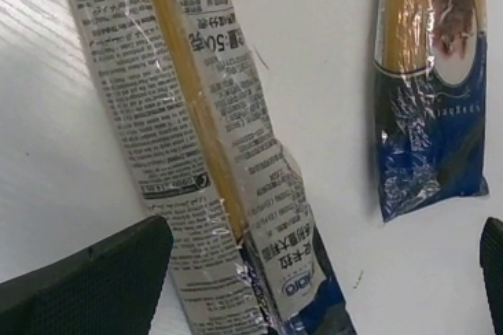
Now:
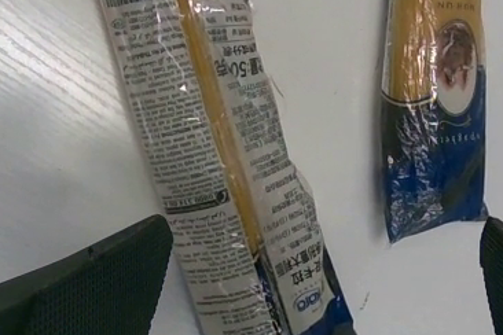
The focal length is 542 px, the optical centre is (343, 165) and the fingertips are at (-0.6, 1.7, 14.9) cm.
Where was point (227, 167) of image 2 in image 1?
[206, 149]
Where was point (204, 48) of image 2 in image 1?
[176, 21]
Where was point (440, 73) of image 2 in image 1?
[437, 41]
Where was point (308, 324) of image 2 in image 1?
[298, 308]
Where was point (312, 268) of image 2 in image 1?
[301, 251]
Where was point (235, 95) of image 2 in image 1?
[213, 71]
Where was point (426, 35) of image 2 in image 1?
out of view
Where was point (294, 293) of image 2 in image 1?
[283, 277]
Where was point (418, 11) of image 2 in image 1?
out of view
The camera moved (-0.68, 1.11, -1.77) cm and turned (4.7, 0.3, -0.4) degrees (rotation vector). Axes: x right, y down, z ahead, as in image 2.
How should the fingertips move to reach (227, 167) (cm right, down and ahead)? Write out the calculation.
Match in image 1: (206, 149)
Lens distortion: small
With the camera's turn undone = (206, 149) rotated by (-4.7, -0.3, 0.4) degrees = (203, 193)
Disparity in y = 193 - 167 = 26 px
Pixels from centre = 193 - 165 = 28 px
Depth = (focal length * move down - pixels from centre * move ahead) / disparity = (542 * 1.11 - 28 * (-1.77)) / 26 = (601.62 - (-49.56)) / 26 = 651.18 / 26 = 25.0 cm
Right of the camera = (x - centre x) * depth / focal length = (227 - 343) * 25.0 / 542 = -5.4 cm
Down from the camera = (y - centre y) * depth / focal length = (167 - 165) * 25.0 / 542 = 0.1 cm
From the fingertips = (right, down, depth) - fingertips = (-5.4, 0.1, 25.0) - (-0.6, 1.7, 14.9) = (-4.8, -1.6, 10.1) cm
Between the fingers? no
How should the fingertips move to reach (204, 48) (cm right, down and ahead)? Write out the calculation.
Match in image 1: (176, 21)
Lens distortion: small
With the camera's turn undone = (176, 21) rotated by (-4.7, -0.3, 0.4) degrees = (177, 66)
Disparity in x = 177 - 204 = -27 px
Pixels from centre = 177 - 343 = -166 px
Depth = (focal length * move right - pixels from centre * move ahead) / disparity = (542 * (-0.68) - (-166) * (-1.77)) / (-27) = (-368.56 - 293.82) / (-27) = -662.38 / (-27) = 24.5 cm
Right of the camera = (x - centre x) * depth / focal length = (204 - 343) * 24.5 / 542 = -6.3 cm
Down from the camera = (y - centre y) * depth / focal length = (48 - 165) * 24.5 / 542 = -5.3 cm
From the fingertips = (right, down, depth) - fingertips = (-6.3, -5.3, 24.5) - (-0.6, 1.7, 14.9) = (-5.7, -7.0, 9.6) cm
Between the fingers? no
